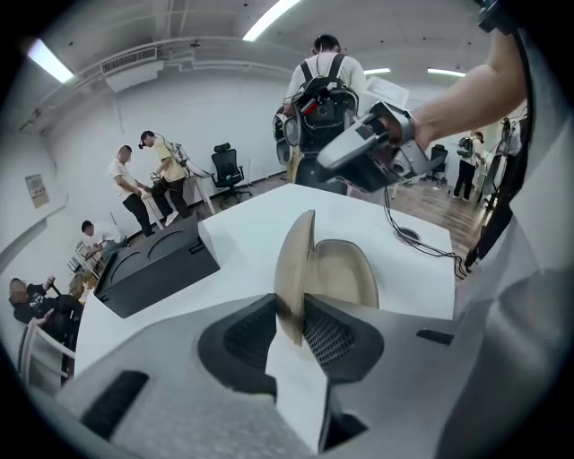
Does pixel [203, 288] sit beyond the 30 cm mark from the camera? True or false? False.
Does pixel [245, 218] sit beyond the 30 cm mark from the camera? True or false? True.
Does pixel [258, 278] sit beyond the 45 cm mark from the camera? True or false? False.
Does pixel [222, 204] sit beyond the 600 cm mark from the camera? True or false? False.
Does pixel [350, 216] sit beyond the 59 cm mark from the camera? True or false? False.
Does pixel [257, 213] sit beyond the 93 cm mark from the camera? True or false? False.
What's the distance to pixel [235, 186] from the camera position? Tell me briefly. About 287.1 cm from the camera.
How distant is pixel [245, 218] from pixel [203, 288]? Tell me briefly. 22.3 cm
